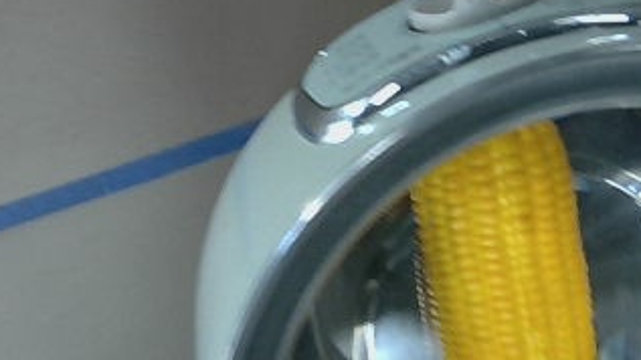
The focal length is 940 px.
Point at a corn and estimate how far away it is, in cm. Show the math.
Position in the image: (504, 270)
Edge pixels: (445, 357), (593, 333)
Apparent size = sqrt((593 - 445)**2 + (357 - 333)**2) = 150 px
Actual size ~ 4.8 cm
Distance from the camera = focal length * actual size / apparent size = 940 * 4.8 / 150 = 30.1 cm
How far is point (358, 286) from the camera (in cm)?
32.7
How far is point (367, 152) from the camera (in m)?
0.242
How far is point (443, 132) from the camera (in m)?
0.244
